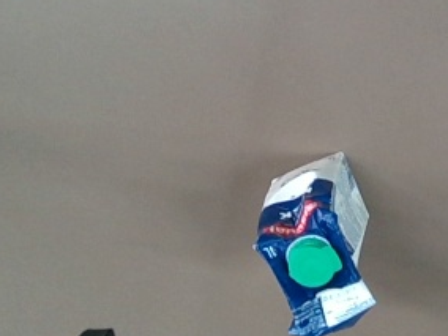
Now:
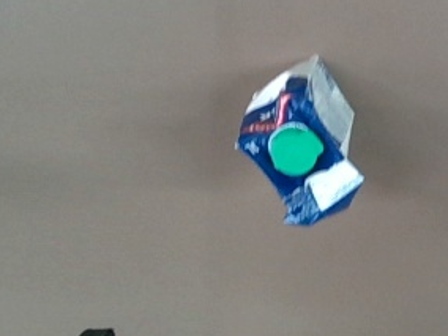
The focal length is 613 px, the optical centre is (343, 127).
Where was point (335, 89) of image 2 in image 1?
[354, 188]
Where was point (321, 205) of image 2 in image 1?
[328, 321]
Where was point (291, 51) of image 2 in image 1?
[317, 144]
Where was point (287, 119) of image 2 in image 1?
[310, 229]
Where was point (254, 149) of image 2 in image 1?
[272, 253]
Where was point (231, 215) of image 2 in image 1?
[228, 293]
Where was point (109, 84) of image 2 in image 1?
[134, 144]
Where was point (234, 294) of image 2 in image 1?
out of view
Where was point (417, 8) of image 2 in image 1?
out of view
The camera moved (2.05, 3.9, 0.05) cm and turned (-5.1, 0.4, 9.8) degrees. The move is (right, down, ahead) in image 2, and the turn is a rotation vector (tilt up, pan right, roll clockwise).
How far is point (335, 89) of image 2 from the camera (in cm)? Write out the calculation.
Same point in image 1: (354, 188)
Lens distortion: small
With the camera's turn undone = (354, 188) rotated by (5.1, -0.4, -9.8) degrees = (355, 131)
Shift in y = 131 - 89 = 42 px
Pixels from centre = 131 - 127 = 4 px
Depth = (focal length * move down - pixels from centre * move ahead) / shift = (613 * 3.9 - 4 * 0.05) / 42 = (2390.7 - 0.2) / 42 = 2390.5 / 42 = 56.9 cm
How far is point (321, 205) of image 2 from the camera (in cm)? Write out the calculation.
Same point in image 1: (328, 321)
Lens distortion: small
With the camera's turn undone = (328, 321) rotated by (5.1, -0.4, -9.8) degrees = (352, 263)
Shift in y = 263 - 205 = 58 px
Pixels from centre = 263 - 127 = 136 px
Depth = (focal length * move down - pixels from centre * move ahead) / shift = (613 * 3.9 - 136 * 0.05) / 58 = (2390.7 - 6.8) / 58 = 2383.9 / 58 = 41.1 cm
